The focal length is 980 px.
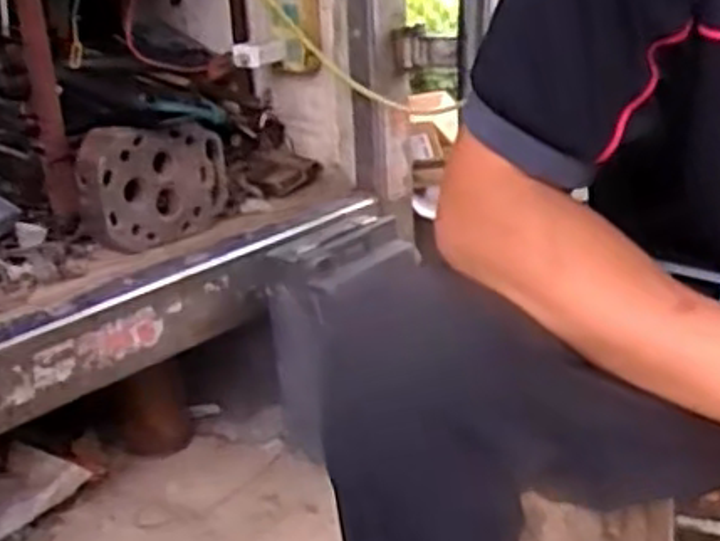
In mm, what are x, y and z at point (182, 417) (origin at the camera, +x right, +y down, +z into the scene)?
(-256, 211, 1390)

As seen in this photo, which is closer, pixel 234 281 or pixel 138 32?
pixel 234 281

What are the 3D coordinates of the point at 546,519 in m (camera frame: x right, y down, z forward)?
(0.219, 0.293, 1.144)

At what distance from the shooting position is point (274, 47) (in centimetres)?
139.5

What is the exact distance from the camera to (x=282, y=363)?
127.0 cm

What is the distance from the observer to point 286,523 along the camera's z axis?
1213 millimetres

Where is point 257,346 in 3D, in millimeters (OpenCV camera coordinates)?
(-145, 108, 1377)

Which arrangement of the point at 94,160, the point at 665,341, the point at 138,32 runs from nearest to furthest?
1. the point at 665,341
2. the point at 94,160
3. the point at 138,32

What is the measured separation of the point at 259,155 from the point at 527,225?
940 mm

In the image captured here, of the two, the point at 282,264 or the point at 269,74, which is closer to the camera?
the point at 282,264

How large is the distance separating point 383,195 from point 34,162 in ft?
1.677

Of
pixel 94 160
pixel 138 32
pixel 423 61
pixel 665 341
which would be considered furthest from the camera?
pixel 138 32

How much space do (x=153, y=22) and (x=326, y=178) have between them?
44.3cm

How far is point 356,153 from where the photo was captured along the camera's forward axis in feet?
4.833

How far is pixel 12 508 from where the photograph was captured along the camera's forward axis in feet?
3.961

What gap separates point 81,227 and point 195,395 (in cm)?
29.2

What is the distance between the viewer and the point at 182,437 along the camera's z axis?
1384 millimetres

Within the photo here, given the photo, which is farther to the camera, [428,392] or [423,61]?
[423,61]

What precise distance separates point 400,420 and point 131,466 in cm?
84.1

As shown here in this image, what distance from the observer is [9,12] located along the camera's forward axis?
53.40 inches

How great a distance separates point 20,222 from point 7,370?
0.271 meters

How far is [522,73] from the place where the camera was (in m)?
0.607

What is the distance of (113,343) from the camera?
3.719ft
